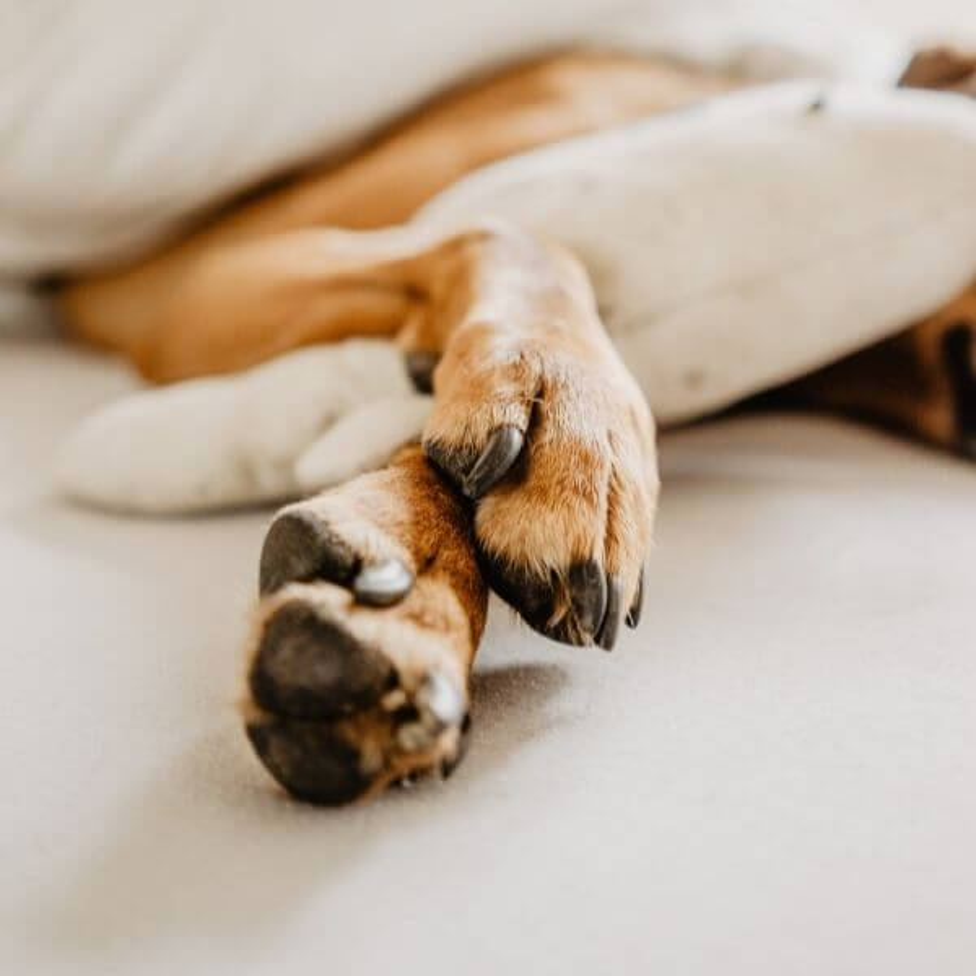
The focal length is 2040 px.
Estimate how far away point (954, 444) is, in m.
0.631
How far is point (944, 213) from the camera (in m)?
0.587
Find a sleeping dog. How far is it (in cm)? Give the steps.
Position in the image: (490, 422)
Edge pixels: (249, 734), (919, 57)
Size in the image = √((919 − 249)² + (734 − 57)²) = 952 px
Physical size ≈ 22.0 cm
Depth = focal length × physical size ÷ size in the image = 2040 × 22.0 ÷ 952 = 47.1 cm
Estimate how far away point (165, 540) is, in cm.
54.2
